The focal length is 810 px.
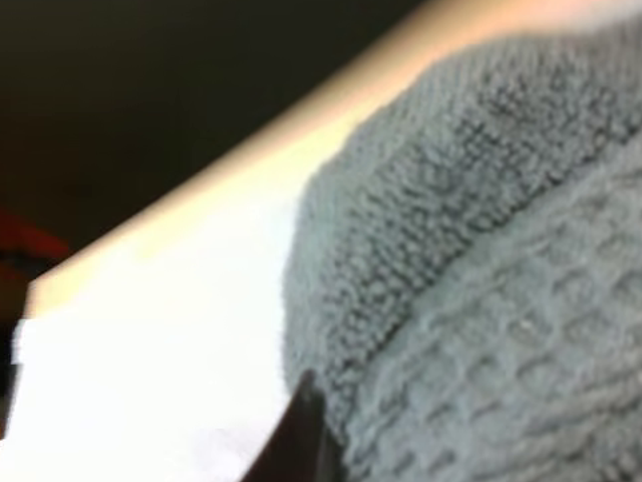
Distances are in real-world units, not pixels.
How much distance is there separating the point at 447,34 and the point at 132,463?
332 millimetres

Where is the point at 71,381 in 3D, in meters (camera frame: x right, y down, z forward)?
(-0.193, 0.109, 0.638)

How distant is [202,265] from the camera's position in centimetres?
53.2

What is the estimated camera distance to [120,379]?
1.892 feet

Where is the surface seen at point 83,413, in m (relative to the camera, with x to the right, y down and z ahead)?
(-0.175, 0.127, 0.607)

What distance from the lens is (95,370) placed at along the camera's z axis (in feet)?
2.008

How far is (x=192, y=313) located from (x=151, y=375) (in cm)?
5.6

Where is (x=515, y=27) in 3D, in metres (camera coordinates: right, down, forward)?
(0.086, -0.094, 0.358)

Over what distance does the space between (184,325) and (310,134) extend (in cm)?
15.3

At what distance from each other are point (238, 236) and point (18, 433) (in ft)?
1.038

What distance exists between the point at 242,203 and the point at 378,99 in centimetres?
12.4

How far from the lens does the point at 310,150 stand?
1.534ft

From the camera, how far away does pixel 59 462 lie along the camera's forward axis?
61.2 centimetres

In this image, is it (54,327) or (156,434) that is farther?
(54,327)

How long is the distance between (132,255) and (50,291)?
0.154m

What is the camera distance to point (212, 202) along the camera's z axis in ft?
1.781

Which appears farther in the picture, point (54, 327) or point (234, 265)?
point (54, 327)

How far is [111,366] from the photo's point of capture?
59.4 cm

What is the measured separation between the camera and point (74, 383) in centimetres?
63.4

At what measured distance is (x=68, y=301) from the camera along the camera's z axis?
69.0 cm

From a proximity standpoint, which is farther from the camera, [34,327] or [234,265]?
[34,327]
